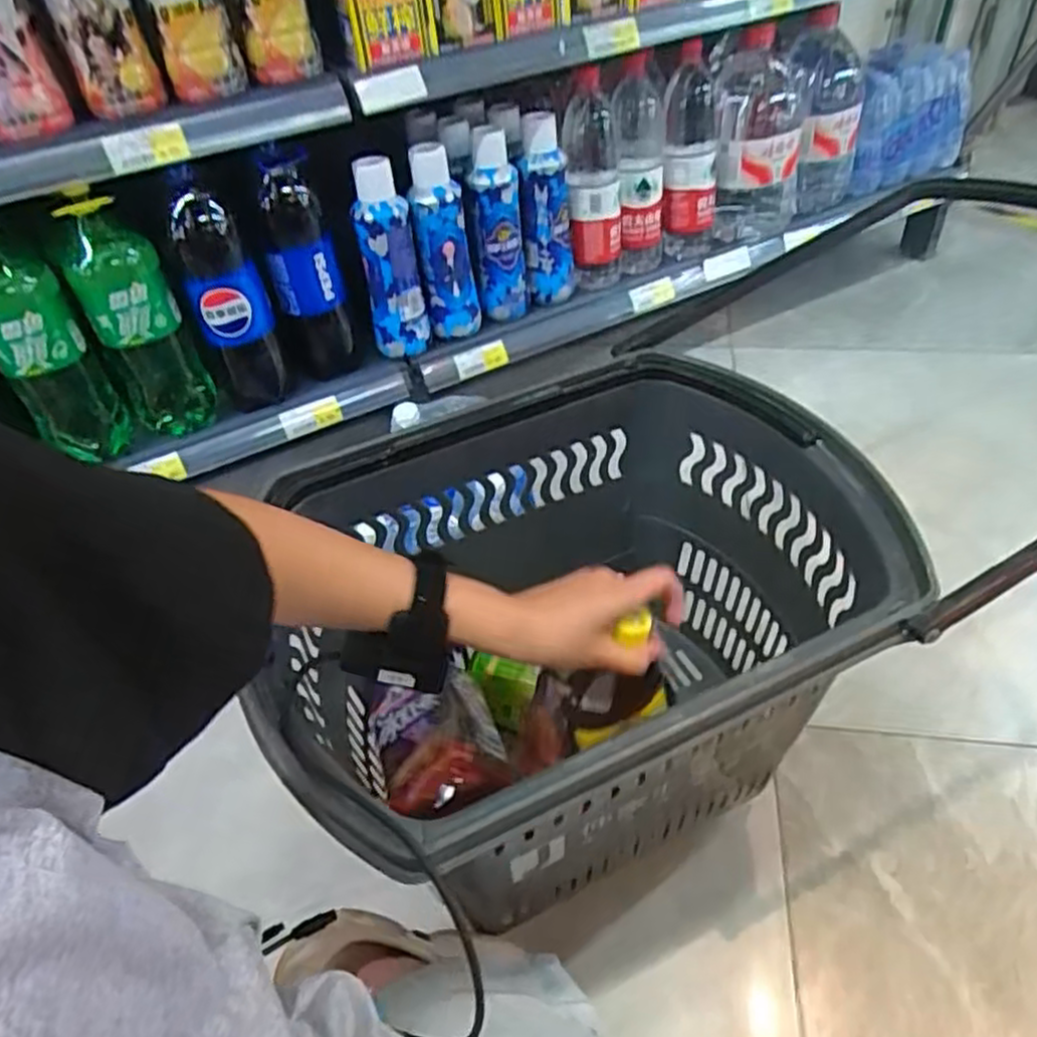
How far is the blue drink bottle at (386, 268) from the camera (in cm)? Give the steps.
Opposite edges: (368, 156), (407, 359)
True span: about 29.5 cm
Span in pixels = sqrt((407 - 368)^2 + (359 - 156)^2) = 207 px
Focal length: about 750 px
Distance = focal length * true span / span in pixels = 750 * 29.5 / 207 = 106.9 cm
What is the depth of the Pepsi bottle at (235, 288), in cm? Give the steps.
Opposite edges: (171, 168), (272, 404)
True span: about 34.1 cm
Span in pixels = sqrt((272 - 171)^2 + (404 - 168)^2) = 257 px
Distance = focal length * true span / span in pixels = 750 * 34.1 / 257 = 99.5 cm
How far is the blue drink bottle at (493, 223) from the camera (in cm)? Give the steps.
Opposite edges: (487, 125), (504, 322)
True span: about 30.5 cm
Span in pixels = sqrt((504 - 487)^2 + (322 - 125)^2) = 198 px
Distance = focal length * true span / span in pixels = 750 * 30.5 / 198 = 115.5 cm
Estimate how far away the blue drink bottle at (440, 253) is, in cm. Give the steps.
Opposite edges: (425, 143), (458, 339)
True span: about 29.6 cm
Span in pixels = sqrt((458 - 425)^2 + (339 - 143)^2) = 199 px
Distance = focal length * true span / span in pixels = 750 * 29.6 / 199 = 111.6 cm
